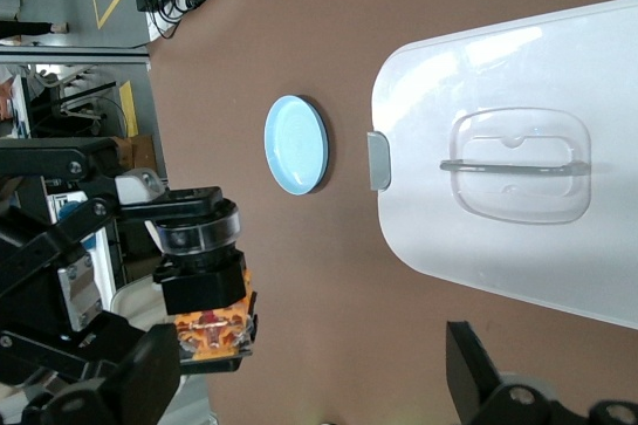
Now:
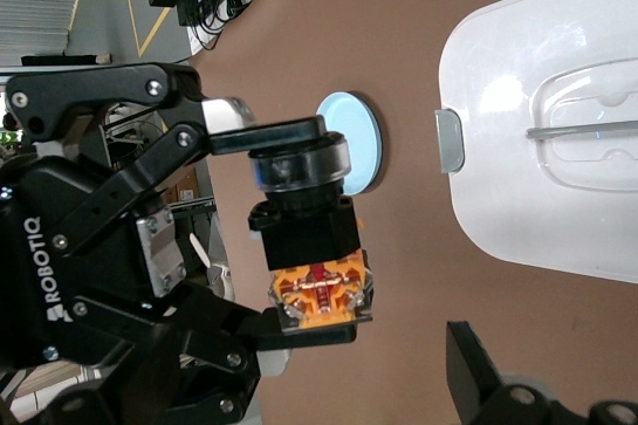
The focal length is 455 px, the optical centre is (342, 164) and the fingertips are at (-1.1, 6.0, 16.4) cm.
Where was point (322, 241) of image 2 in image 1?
[211, 294]
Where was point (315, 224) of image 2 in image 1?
[205, 281]
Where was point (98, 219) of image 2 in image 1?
[23, 271]
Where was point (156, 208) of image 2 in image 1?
[77, 257]
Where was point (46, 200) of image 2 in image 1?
out of view
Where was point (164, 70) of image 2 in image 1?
[82, 153]
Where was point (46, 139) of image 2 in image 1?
out of view
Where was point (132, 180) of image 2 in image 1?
[54, 240]
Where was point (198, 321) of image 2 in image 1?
[110, 351]
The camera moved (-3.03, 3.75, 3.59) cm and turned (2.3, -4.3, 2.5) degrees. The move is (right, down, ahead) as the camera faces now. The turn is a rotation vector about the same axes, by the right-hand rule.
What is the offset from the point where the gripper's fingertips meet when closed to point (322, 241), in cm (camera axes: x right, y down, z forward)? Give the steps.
Match in image 1: (211, 294)
Lens distortion: small
Corrected for the turn = (211, 294) rotated by (-2.3, 4.3, -2.5) degrees = (252, 316)
Parallax in y = 316 − 241 = 75 px
Pixels from centre = 316 − 164 = 152 px
Depth = (focal length × move down − pixels from centre × move ahead) ÷ parallax = (455 × 3.75 − 152 × 3.59) ÷ 75 = (1706.25 − 545.68) ÷ 75 = 1160.57 ÷ 75 = 15.5 cm
Right of the camera = (x − centre x) × depth ÷ focal length = (322 − 342) × 15.5 ÷ 455 = -0.7 cm
Down from the camera = (y − centre y) × depth ÷ focal length = (241 − 164) × 15.5 ÷ 455 = 2.6 cm
Offset = (right, down, depth) − fingertips = (-0.7, 2.6, 15.5) − (-1.1, 6.0, 16.4) = (0.4, -3.4, -0.9) cm
Between the fingers? no
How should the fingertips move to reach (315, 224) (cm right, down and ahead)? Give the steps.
Match in image 1: (205, 281)
Lens distortion: small
Corrected for the turn = (205, 281) rotated by (-2.3, 4.3, -2.5) degrees = (246, 303)
Parallax in y = 303 − 224 = 79 px
Pixels from centre = 303 − 164 = 139 px
Depth = (focal length × move down − pixels from centre × move ahead) ÷ parallax = (455 × 3.75 − 139 × 3.59) ÷ 79 = (1706.25 − 499.01) ÷ 79 = 1207.24 ÷ 79 = 15.3 cm
Right of the camera = (x − centre x) × depth ÷ focal length = (315 − 342) × 15.3 ÷ 455 = -0.9 cm
Down from the camera = (y − centre y) × depth ÷ focal length = (224 − 164) × 15.3 ÷ 455 = 2.0 cm
Offset = (right, down, depth) − fingertips = (-0.9, 2.0, 15.3) − (-1.1, 6.0, 16.4) = (0.2, -4.0, -1.1) cm
Between the fingers? no
